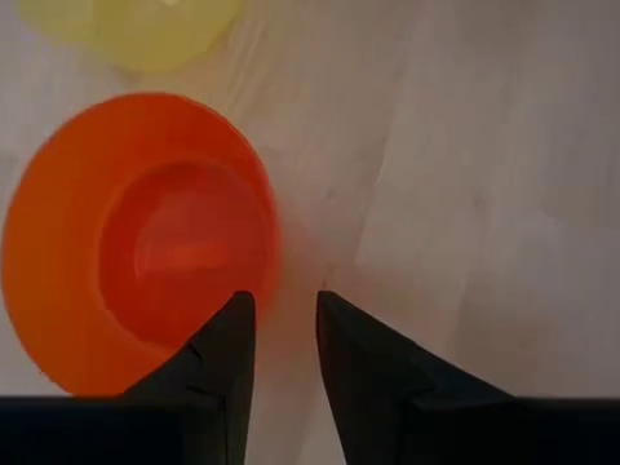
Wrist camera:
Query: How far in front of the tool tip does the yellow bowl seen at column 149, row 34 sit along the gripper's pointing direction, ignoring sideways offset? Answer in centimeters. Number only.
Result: 15.4
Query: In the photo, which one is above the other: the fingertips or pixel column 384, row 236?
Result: pixel column 384, row 236
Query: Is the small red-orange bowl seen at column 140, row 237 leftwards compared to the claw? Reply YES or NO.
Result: YES
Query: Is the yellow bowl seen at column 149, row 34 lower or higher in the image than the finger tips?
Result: higher
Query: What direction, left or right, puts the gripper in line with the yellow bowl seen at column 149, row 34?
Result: left
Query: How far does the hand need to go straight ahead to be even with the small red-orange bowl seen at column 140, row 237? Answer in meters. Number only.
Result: 0.100
